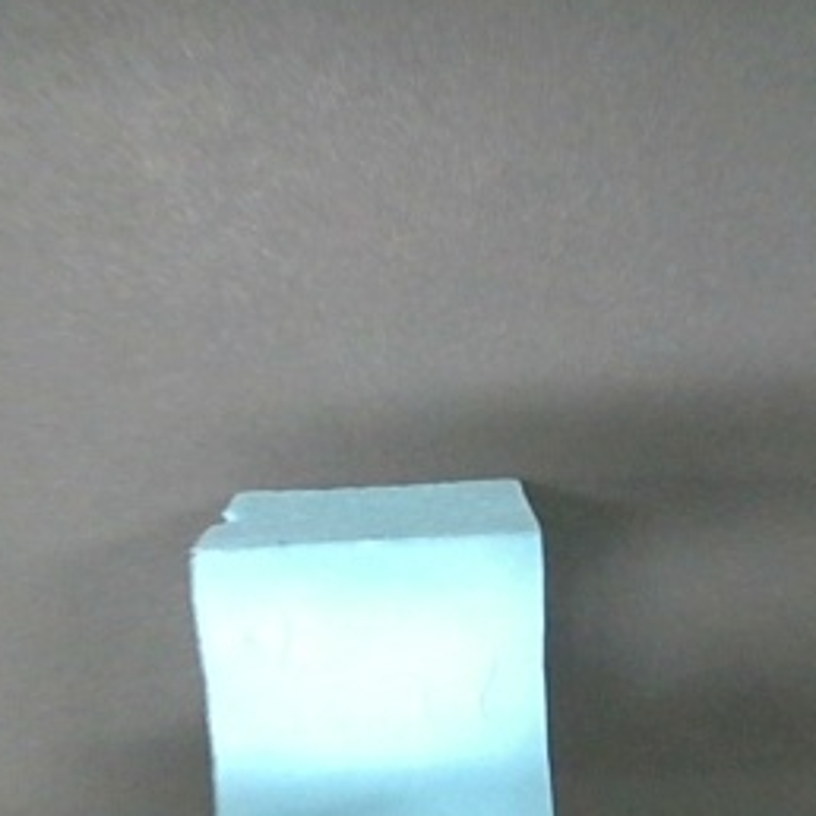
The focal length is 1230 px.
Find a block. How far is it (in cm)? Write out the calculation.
Pixel: (368, 615)
Opposite edges: (207, 701), (541, 683)
Apparent span = √((541 − 207)² + (701 − 683)²) = 334 px
Real span ≈ 5.3 cm
Distance = focal length × real span ÷ apparent span = 1230 × 5.3 ÷ 334 = 19.5 cm
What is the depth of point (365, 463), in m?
0.25
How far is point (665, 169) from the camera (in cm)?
24.0
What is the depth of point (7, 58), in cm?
23.8
